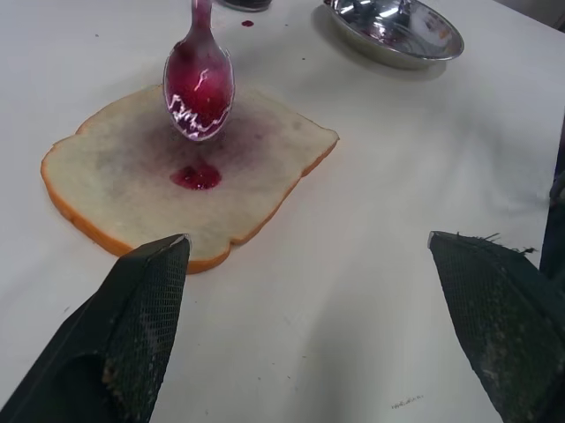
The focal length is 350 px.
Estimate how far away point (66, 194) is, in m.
0.147
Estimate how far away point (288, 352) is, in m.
0.139
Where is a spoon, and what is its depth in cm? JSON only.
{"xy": [199, 87], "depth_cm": 13.7}
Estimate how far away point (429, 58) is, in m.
0.296
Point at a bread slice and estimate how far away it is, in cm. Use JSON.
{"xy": [107, 174], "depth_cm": 15.8}
